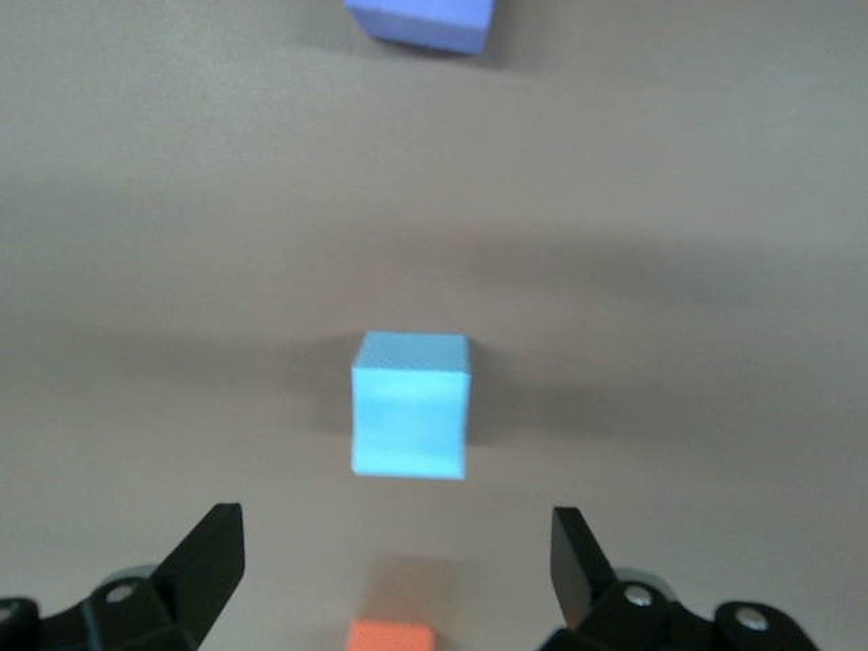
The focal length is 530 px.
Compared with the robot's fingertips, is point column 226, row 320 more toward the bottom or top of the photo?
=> top
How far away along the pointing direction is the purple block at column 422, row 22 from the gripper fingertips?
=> approximately 3.3 in
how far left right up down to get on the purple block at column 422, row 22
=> 0.2 in to the right / 7.2 in up
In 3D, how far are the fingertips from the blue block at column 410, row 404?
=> approximately 4.1 in
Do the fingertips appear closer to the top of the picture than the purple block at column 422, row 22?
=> no
